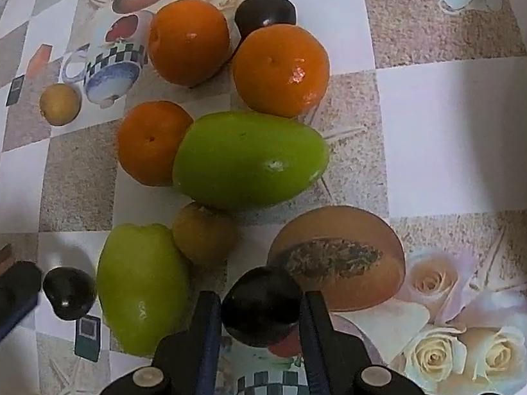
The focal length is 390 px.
Question: Scanning the photo from left to right, which object comes up first: the lone brown fruit at column 59, row 104 or the dark plum?
Answer: the lone brown fruit

Question: If a cover slid in from the right edge of the image, would the dark plum be hidden before or after the lone brown fruit at column 59, row 104?
Answer: before

Question: Does the dark plum fail to be farther from the camera than the lone brown fruit at column 59, row 104?
Answer: yes

Question: After mirroring the image top-to-bottom, which would appear higher, the dark plum or the lone brown fruit at column 59, row 104?
Answer: the dark plum

